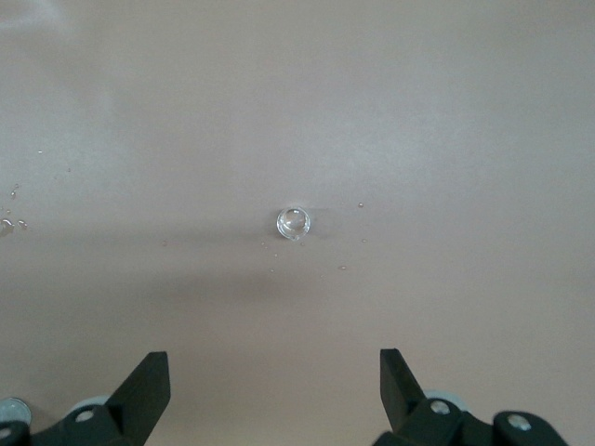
Prompt: I'd like the distance from the camera to point [205, 374]. (Unit: inches) Leave out the unit.
Response: 26

Prompt: Could you estimate how far point [326, 432] is from the camera in inches? Leave out the unit.
Response: 26

Prompt: What is the depth value of point [300, 99] in inches? Leave out the unit.
Response: 23

